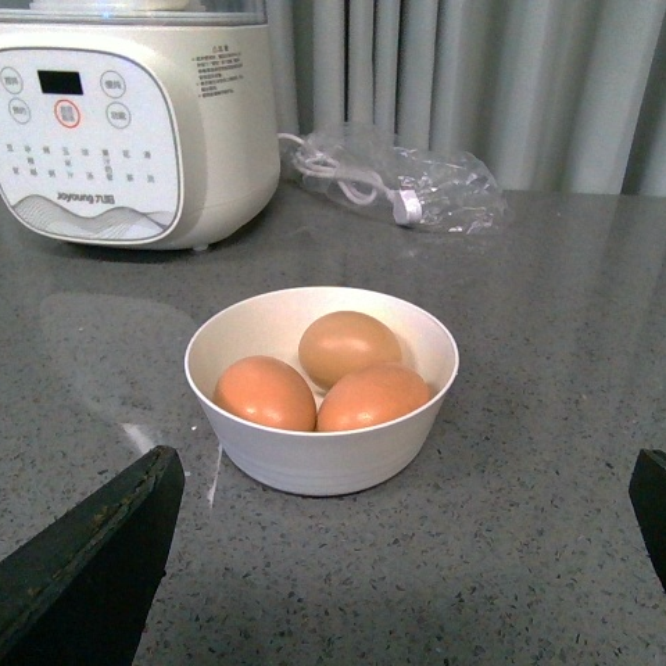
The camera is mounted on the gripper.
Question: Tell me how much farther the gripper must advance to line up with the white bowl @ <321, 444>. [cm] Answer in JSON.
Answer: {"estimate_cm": 7.6}

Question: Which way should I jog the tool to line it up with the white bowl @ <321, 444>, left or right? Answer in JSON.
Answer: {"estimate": "left"}

